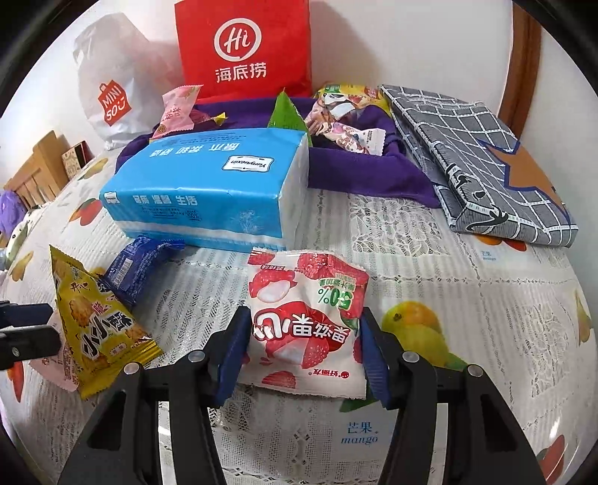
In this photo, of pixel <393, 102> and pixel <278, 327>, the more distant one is pixel <393, 102>.
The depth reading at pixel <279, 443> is 7.7 cm.
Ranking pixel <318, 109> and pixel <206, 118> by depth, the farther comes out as pixel <318, 109>.
